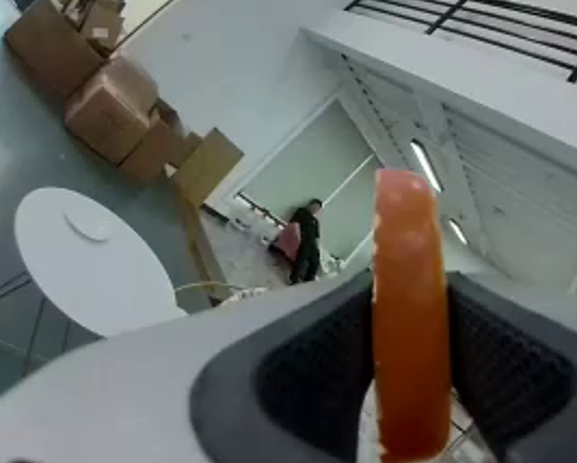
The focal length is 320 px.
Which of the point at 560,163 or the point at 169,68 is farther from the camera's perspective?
the point at 169,68

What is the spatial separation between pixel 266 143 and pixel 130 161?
2.106 metres

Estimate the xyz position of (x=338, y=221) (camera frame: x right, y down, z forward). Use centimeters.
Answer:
(95.3, -17.1, 651.9)

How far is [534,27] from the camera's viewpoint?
1.820 m

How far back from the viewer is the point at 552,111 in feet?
4.795

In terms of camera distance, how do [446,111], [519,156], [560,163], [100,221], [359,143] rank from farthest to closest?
[359,143] > [446,111] > [519,156] > [560,163] > [100,221]

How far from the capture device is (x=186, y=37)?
10.704 ft

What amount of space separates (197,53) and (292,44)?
46.99 inches

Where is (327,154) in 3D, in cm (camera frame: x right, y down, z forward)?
(60.8, -123.7, 530.8)

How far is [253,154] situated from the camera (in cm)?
463.8

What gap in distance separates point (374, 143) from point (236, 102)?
8.824 feet

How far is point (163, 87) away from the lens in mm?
3546

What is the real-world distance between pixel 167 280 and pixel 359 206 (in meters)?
5.765

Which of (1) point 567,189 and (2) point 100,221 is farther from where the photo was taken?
(1) point 567,189

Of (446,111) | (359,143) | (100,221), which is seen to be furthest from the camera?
(359,143)

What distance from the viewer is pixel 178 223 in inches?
129.60

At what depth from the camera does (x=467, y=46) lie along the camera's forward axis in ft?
7.203

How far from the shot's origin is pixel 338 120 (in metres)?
4.932

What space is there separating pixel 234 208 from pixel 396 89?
285.0cm

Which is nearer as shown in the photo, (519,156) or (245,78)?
(519,156)

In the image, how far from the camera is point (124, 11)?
304.6cm

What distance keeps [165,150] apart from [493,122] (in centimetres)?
276.4

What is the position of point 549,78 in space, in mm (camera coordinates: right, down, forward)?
(1695, -917, 1508)
